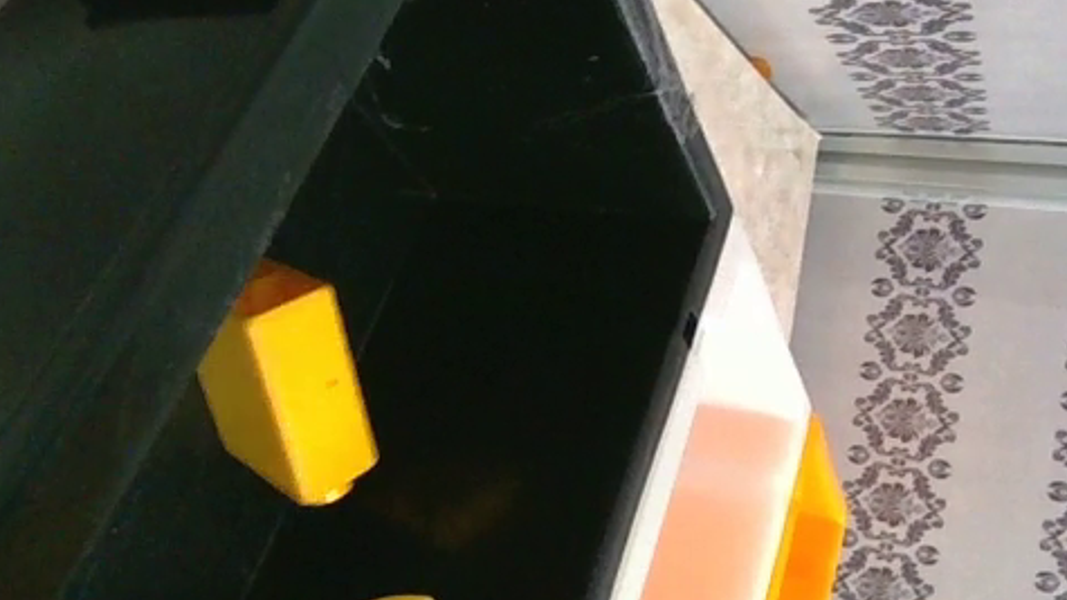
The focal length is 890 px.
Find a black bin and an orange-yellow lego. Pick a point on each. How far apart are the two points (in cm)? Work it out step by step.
Black bin: pixel (495, 223), depth: about 20.9 cm
Orange-yellow lego: pixel (290, 385), depth: about 14.6 cm
Difference across the image: about 4.0 cm
Depth difference = 20.9 - 14.6 = 6.3 cm
Total distance = sqrt(difference across the image^2 + depth difference^2) = sqrt(4.0^2 + 6.3^2) = 7.5 cm
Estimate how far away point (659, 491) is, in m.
0.186
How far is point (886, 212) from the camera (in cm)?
62.8
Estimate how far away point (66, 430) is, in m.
0.070
